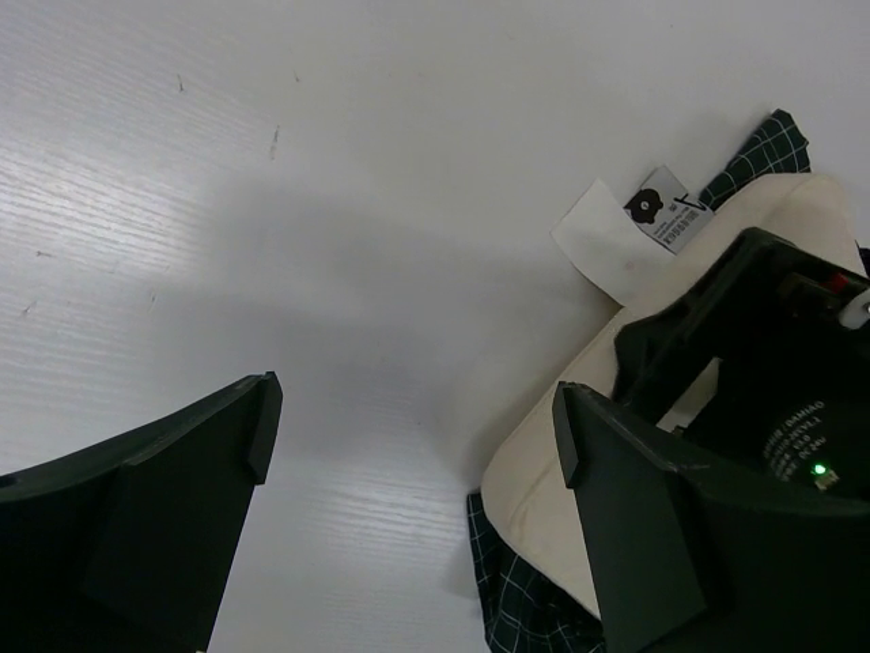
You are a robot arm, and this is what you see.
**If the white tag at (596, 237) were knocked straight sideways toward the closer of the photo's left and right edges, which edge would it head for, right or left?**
Right

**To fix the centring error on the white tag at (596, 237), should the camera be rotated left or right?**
Right

